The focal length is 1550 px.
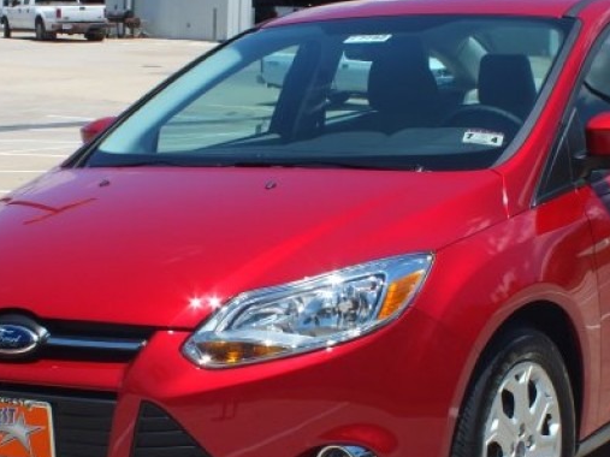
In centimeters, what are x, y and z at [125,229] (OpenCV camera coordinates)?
(-51, 0, 442)

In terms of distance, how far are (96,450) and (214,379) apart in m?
0.37

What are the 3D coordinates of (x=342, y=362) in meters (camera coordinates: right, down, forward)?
(0.09, 0.34, 3.92)

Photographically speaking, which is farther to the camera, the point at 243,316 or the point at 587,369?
the point at 587,369

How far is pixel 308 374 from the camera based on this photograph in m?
3.90

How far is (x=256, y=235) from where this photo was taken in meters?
4.23

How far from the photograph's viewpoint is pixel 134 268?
414 cm

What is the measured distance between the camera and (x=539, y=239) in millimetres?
4507

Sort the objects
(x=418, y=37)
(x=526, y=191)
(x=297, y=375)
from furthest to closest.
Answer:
(x=418, y=37) → (x=526, y=191) → (x=297, y=375)

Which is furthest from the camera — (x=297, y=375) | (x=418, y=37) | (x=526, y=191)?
(x=418, y=37)

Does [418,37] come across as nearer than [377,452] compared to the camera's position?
No

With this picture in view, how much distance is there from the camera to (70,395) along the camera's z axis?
156 inches

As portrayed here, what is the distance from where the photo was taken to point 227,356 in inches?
154

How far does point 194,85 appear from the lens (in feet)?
18.9

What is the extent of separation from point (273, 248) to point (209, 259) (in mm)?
172

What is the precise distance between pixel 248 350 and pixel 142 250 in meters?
0.50

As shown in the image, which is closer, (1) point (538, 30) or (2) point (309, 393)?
(2) point (309, 393)

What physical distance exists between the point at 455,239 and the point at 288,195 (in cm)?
55

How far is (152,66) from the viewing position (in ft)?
142

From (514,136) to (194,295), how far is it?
1313 millimetres

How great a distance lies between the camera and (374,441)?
13.1 feet

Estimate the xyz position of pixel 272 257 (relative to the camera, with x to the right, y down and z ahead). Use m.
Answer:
(-0.09, 0.08, 4.10)

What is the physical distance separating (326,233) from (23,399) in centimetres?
92
